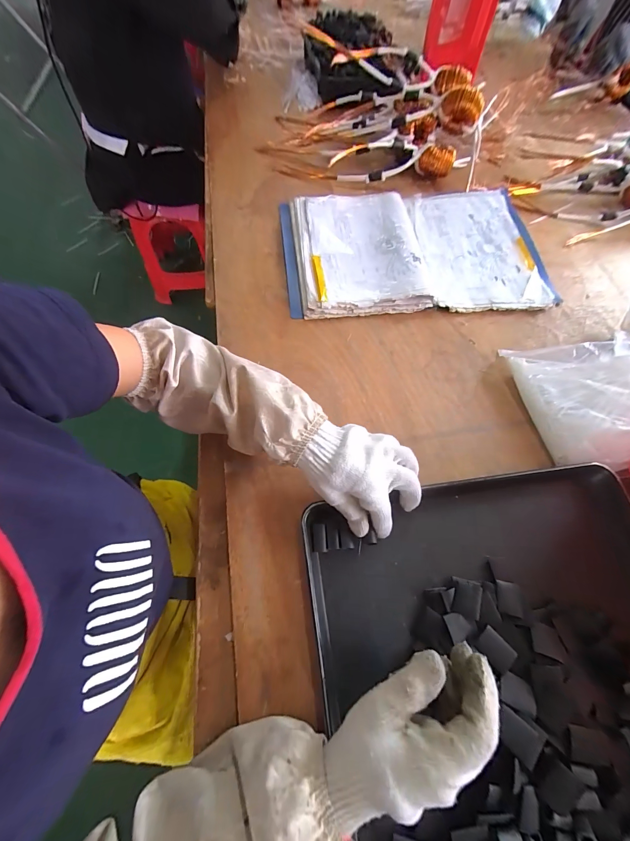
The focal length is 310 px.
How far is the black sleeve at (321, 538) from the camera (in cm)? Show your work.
Edge pixels: (318, 523), (321, 553)
True size ≈ 3.4 cm
Size in pixels = sqrt((321 - 318)^2 + (553 - 523)^2) = 30 px
Depth = focal length * true size / size in pixels = 310 * 3.4 / 30 = 35.1 cm
